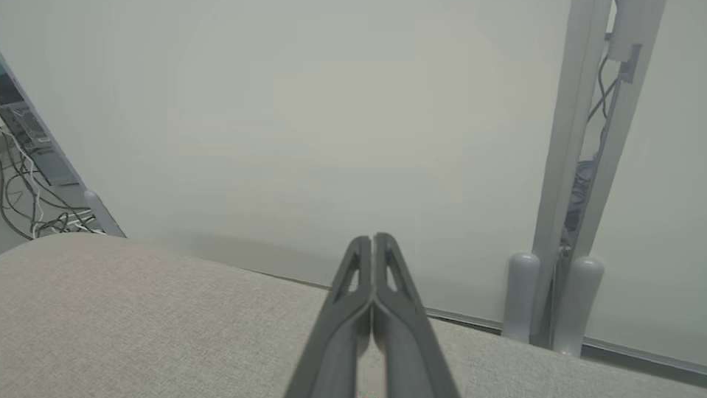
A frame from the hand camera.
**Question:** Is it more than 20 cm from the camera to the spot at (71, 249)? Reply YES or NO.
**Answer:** YES

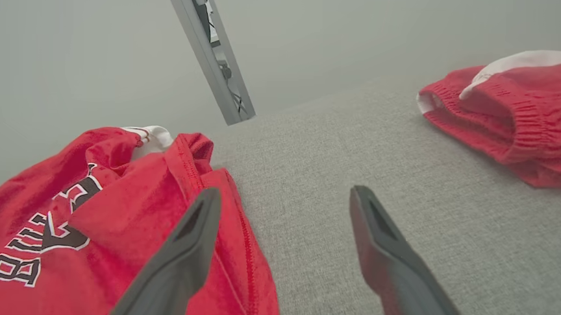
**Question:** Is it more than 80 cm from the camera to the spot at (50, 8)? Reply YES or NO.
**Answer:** NO

